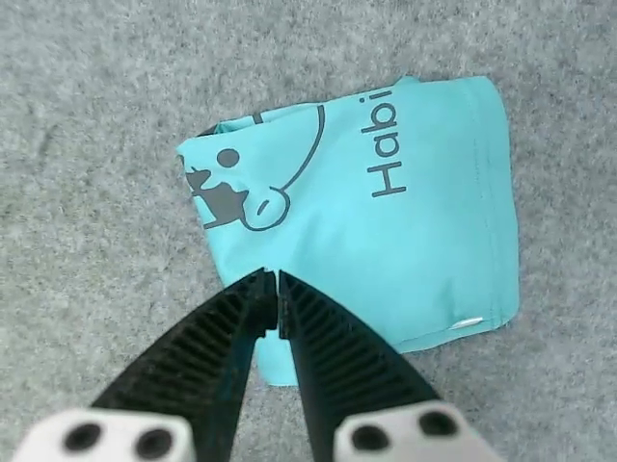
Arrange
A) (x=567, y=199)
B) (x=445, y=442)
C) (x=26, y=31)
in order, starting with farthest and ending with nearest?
(x=567, y=199)
(x=26, y=31)
(x=445, y=442)

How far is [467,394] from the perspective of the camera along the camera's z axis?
28.6 cm

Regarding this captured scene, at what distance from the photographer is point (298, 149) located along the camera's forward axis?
8.87 inches

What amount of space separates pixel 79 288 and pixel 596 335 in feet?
1.062

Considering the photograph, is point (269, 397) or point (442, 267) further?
point (269, 397)

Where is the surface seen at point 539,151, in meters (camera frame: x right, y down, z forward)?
(0.139, -0.044, 0.260)

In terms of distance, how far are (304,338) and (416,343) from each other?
6.25 inches

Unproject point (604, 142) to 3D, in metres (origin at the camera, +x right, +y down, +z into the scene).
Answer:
(0.180, -0.049, 0.262)

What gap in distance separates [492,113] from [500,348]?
15.1 centimetres

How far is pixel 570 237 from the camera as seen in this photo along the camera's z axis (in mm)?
272

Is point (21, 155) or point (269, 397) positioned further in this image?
point (269, 397)

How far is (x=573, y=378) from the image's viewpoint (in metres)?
0.291

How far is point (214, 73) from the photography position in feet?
0.777

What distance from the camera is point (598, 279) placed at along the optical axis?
0.914 feet

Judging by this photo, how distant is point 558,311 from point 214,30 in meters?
0.268

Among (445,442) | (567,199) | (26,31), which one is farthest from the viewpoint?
(567,199)

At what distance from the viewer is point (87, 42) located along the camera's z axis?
0.757 ft

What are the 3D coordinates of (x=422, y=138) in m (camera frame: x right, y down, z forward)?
(0.062, -0.045, 0.227)

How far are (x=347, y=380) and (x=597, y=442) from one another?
31.1 cm

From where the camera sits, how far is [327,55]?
239mm

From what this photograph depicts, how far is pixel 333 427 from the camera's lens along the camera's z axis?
3.13 inches

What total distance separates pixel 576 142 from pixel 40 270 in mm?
321

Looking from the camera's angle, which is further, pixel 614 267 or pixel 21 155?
pixel 614 267
